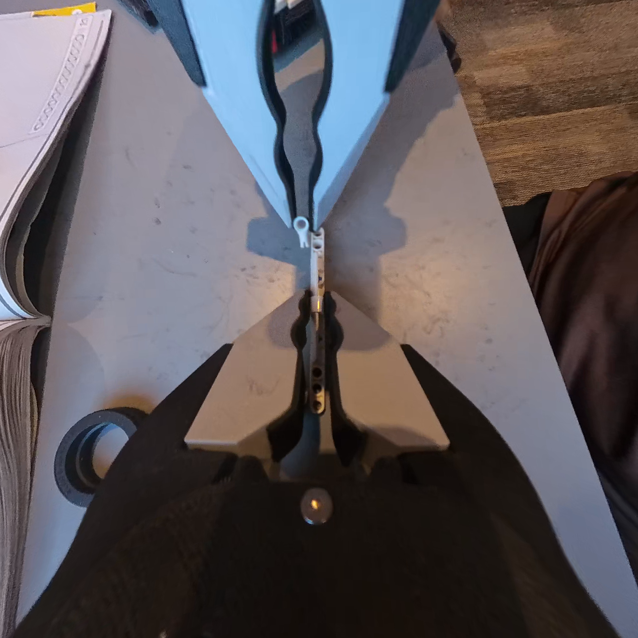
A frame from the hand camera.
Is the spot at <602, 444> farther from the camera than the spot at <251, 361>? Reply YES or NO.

YES.

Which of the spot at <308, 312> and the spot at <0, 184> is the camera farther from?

The spot at <0, 184>.

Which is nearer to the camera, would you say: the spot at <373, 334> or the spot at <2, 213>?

The spot at <373, 334>.

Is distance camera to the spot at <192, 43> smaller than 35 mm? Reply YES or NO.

NO.

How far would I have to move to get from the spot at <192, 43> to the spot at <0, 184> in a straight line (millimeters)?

Roughly 162 mm.

